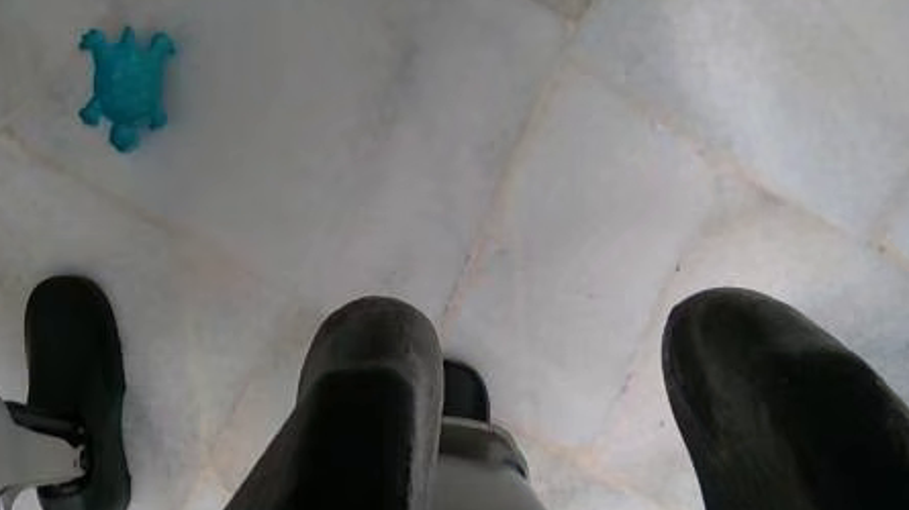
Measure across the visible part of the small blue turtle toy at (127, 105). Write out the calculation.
Physical size ≈ 9.2 cm
Edge pixels: (127, 27), (127, 151)
Size in the image = 151 − 27 = 124 px
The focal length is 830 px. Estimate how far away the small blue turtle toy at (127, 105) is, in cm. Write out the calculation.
Distance = focal length × physical size / size in the image = 830 × 9.2 / 124 = 61.6 cm
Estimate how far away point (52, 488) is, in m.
0.581
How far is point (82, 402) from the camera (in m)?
0.594
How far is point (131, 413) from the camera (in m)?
0.639
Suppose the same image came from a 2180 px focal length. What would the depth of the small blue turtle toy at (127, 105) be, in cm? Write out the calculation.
Distance = focal length × physical size / size in the image = 2180 × 9.2 / 124 = 161.7 cm
